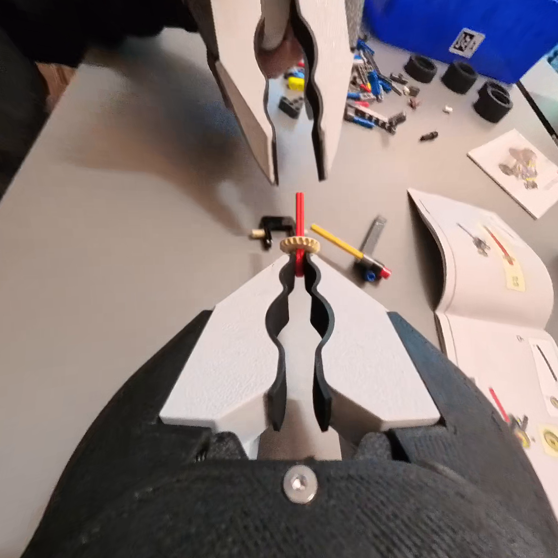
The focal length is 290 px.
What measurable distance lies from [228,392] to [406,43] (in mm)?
543

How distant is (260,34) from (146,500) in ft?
0.653

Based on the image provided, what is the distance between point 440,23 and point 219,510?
1.869ft

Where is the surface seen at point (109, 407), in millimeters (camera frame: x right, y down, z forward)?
(-38, 29, 69)

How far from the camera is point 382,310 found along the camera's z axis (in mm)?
93

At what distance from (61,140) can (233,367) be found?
213 millimetres

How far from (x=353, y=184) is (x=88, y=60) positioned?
23.4 cm

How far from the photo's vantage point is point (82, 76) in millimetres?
236

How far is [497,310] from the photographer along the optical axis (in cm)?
20.8

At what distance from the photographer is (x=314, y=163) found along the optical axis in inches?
9.93

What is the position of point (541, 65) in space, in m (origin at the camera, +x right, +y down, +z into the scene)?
(0.551, -0.443, 0.565)

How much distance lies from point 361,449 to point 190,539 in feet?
0.106

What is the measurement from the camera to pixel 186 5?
0.493 feet

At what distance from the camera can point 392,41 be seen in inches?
16.17

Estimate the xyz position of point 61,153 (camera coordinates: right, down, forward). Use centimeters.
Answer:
(-13.6, -8.0, 19.8)

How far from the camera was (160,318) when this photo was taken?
0.533ft

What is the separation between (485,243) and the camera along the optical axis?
224 mm

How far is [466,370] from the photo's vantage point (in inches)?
7.31
